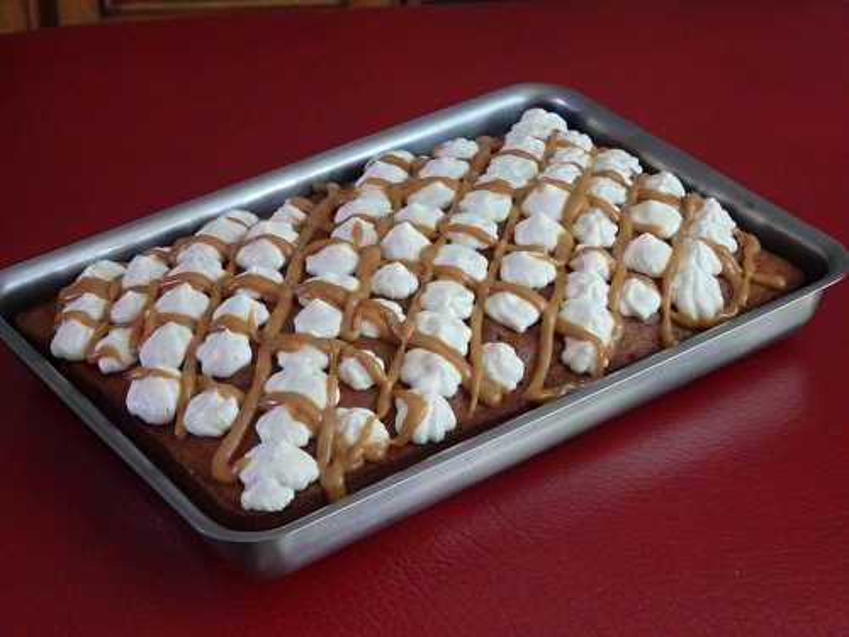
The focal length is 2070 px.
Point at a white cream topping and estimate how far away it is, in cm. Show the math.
Location: (275, 476)
Edges: (241, 501), (304, 452)
Size in the image = sqrt((304 - 241)^2 + (501 - 452)^2) = 80 px
Physical size: about 3.6 cm
Depth = focal length * physical size / size in the image = 2070 * 3.6 / 80 = 93.2 cm
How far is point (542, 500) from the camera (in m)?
1.010
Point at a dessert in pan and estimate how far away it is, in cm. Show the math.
Location: (398, 313)
Edges: (85, 388), (751, 238)
Size in the image = sqrt((751 - 85)^2 + (388 - 238)^2) = 683 px
Physical size: about 33.8 cm
Depth = focal length * physical size / size in the image = 2070 * 33.8 / 683 = 102.4 cm
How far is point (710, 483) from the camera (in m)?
1.020
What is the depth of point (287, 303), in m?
1.027
